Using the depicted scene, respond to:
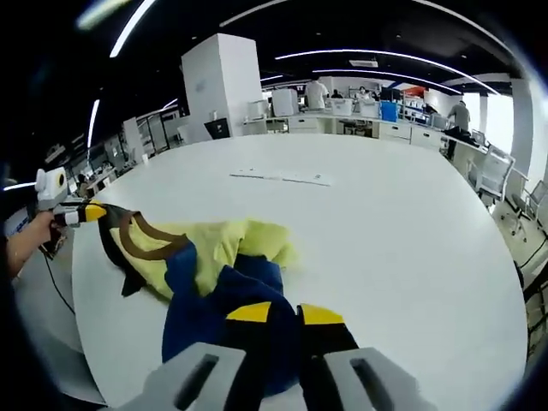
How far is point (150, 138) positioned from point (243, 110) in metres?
4.595

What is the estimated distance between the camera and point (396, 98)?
3.484 metres

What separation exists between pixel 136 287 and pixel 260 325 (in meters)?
0.241

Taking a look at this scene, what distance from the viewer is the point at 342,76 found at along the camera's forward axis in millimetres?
4507

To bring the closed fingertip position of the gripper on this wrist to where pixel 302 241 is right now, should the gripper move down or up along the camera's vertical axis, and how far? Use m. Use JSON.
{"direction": "up", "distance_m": 0.024}

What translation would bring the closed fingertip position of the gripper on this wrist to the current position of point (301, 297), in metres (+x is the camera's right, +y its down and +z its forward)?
(0.010, 0.027, 0.050)

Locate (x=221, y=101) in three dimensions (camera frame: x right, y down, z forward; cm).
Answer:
(-91.1, -177.5, 217.3)

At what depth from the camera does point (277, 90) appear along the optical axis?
6.141ft

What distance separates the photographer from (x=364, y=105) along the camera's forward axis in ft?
5.449

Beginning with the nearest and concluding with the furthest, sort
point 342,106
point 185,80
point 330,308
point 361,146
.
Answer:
point 330,308 → point 361,146 → point 342,106 → point 185,80

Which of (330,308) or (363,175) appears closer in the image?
(330,308)

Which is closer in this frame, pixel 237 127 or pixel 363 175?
pixel 363 175

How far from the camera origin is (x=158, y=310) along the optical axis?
168 mm

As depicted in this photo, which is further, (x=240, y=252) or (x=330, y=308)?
(x=240, y=252)

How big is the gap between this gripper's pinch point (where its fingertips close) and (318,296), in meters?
0.062

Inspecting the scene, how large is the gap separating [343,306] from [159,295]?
9.06 inches

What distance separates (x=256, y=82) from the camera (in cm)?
244.5

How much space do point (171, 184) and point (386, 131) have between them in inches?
81.66

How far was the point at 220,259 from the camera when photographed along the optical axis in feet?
0.574

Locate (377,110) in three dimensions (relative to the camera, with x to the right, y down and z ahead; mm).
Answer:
(1122, -1294, 1622)

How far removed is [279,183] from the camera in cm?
41.3

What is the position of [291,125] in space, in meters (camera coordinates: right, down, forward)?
(0.121, -1.196, 2.066)

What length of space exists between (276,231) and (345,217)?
0.451 ft

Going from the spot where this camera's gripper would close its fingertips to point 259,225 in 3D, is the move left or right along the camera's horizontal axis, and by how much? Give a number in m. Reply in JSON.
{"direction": "left", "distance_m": 0.036}

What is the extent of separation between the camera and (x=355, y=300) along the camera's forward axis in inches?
6.52

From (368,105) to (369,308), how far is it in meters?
2.262

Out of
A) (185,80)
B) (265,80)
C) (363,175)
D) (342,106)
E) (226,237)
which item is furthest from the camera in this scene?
(265,80)
